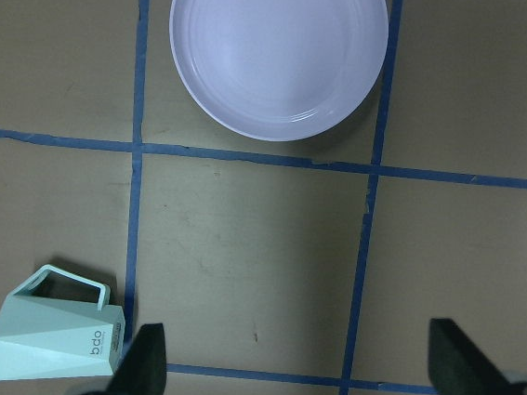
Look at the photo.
[request] What's the distance from the claw tips to the plate located at <280, 32>? Give it in m. No need to be exact. Digits only.
[reply] 0.32
